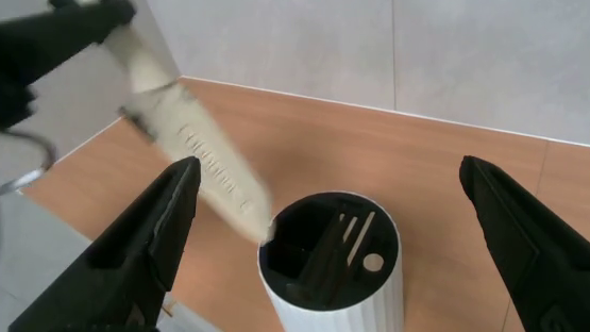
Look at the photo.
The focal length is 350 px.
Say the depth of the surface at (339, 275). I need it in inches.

13.0 in

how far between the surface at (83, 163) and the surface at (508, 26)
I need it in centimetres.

109.0 cm

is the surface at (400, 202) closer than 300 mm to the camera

no

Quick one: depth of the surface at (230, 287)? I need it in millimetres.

572 mm

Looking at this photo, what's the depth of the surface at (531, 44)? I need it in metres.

0.574 m

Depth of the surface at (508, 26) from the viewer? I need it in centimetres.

57.5 cm

